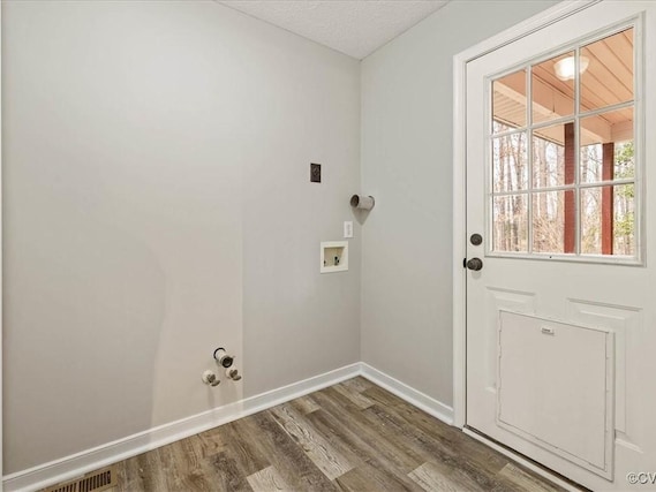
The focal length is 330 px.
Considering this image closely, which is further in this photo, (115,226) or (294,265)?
(294,265)

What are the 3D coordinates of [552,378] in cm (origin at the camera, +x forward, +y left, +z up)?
(149, -102, -60)

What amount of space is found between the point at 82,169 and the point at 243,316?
1.10 meters

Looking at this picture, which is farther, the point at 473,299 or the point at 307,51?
the point at 307,51

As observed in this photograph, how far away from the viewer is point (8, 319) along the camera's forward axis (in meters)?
1.39

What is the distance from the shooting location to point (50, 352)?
1.48 metres

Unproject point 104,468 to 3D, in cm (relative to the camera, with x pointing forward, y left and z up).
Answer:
(157, 106, -106)

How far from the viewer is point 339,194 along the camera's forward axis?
94.5 inches

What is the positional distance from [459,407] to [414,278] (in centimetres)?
77

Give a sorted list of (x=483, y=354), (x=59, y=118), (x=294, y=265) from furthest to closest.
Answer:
(x=294, y=265) > (x=483, y=354) > (x=59, y=118)

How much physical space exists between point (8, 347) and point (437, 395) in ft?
7.04

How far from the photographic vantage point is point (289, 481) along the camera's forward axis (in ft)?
4.88

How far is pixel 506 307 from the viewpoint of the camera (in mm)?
1652

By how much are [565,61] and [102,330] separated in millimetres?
2452

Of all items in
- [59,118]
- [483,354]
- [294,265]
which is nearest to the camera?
[59,118]

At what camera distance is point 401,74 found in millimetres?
2169

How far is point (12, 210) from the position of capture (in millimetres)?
1390

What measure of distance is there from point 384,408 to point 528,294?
1.11 metres

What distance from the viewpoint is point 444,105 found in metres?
1.90

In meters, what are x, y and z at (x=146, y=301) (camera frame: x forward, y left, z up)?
(1.70, 0.93, -0.28)

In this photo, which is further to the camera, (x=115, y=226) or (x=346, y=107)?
(x=346, y=107)

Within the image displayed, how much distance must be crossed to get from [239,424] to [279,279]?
87 cm

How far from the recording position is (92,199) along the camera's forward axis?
1556 mm
